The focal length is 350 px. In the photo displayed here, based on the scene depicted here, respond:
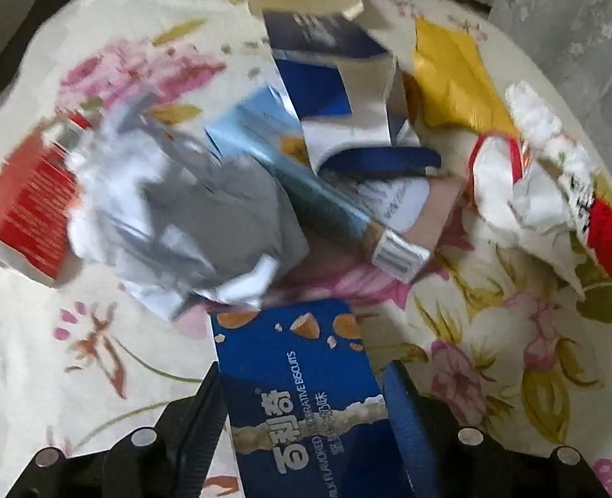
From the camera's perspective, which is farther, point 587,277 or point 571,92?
point 571,92

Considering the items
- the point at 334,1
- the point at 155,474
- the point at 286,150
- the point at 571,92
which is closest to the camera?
the point at 155,474

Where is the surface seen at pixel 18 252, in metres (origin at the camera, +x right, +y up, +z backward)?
(-0.147, 0.003, -0.133)

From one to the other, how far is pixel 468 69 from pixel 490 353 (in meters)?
0.209

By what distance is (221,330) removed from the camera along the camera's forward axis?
120 millimetres

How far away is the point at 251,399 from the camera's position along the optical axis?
10.5 cm

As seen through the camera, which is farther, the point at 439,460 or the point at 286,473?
the point at 286,473

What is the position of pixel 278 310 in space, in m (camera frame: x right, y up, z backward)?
(-0.010, -0.023, -0.130)

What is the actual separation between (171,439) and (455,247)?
158 mm

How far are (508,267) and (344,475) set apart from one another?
0.140m

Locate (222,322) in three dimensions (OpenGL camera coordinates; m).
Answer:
(-0.031, -0.026, -0.123)

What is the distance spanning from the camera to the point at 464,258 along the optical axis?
0.556 feet

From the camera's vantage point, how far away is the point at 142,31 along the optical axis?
0.795 feet

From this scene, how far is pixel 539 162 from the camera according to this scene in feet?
0.452

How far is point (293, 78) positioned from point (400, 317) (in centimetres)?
11.7

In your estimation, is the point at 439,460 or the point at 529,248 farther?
the point at 529,248

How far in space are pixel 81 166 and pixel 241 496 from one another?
6.68 inches

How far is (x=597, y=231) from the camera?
0.430ft

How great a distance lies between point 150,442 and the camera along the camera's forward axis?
0.068 metres

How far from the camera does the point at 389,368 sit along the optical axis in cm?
10.9

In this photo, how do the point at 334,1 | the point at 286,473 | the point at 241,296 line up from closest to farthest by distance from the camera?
1. the point at 286,473
2. the point at 241,296
3. the point at 334,1

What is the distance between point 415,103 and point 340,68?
0.099 meters

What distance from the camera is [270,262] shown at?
0.125 m
